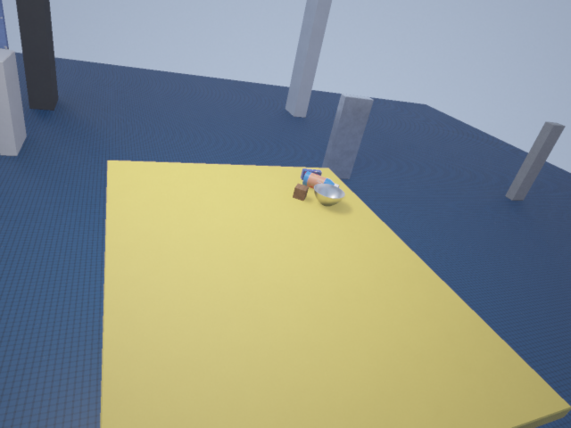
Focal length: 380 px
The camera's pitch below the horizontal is 29 degrees.
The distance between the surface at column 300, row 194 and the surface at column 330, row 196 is 10.2 cm.
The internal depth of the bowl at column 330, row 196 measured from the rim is 4.1 cm.
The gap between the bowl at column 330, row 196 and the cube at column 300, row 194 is 1.7 cm.
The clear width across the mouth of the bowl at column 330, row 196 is 8.9 cm.
